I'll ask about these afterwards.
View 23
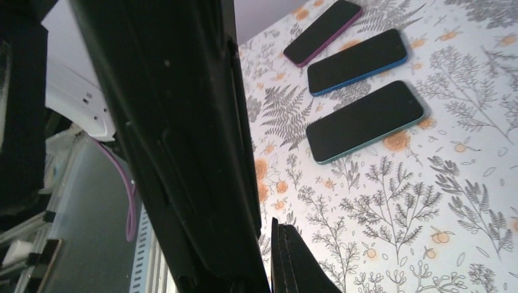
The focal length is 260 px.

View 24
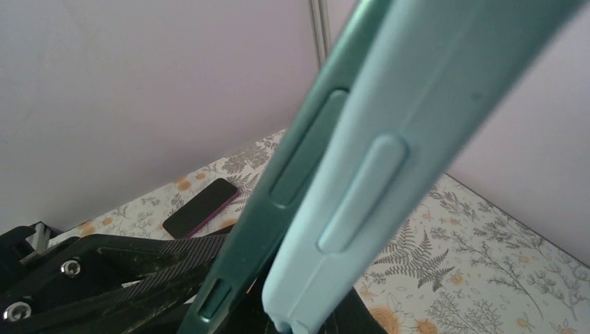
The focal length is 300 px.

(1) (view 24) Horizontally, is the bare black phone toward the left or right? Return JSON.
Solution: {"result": "left"}
